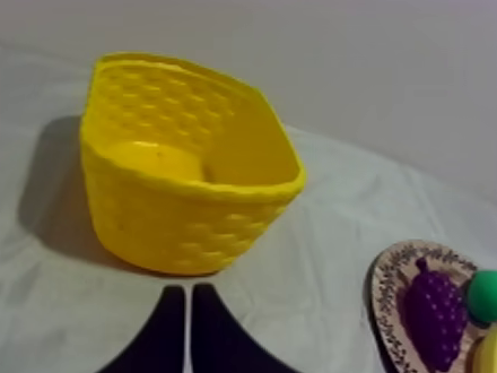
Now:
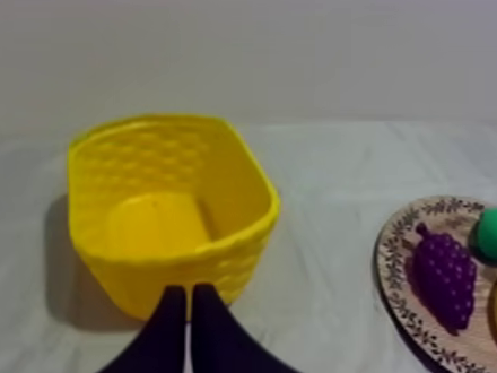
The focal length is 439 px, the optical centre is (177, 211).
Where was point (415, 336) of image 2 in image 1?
[397, 363]
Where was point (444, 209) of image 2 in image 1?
[440, 257]
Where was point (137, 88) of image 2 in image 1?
[173, 45]
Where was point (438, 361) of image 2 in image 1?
out of view
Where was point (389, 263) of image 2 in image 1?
[382, 287]
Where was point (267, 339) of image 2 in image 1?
[248, 321]
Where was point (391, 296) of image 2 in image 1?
[380, 318]
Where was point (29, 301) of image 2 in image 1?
[0, 203]
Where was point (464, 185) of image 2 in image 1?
[461, 245]
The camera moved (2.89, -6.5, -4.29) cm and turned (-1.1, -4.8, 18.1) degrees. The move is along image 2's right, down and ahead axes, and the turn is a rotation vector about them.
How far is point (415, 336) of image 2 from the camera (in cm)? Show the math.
Match in image 1: (397, 363)
Lens distortion: too large to triangulate
Depth by eye ≈ 38.2 cm
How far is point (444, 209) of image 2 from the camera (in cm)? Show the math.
Match in image 1: (440, 257)
Lens distortion: too large to triangulate
Depth by eye ≈ 53.0 cm
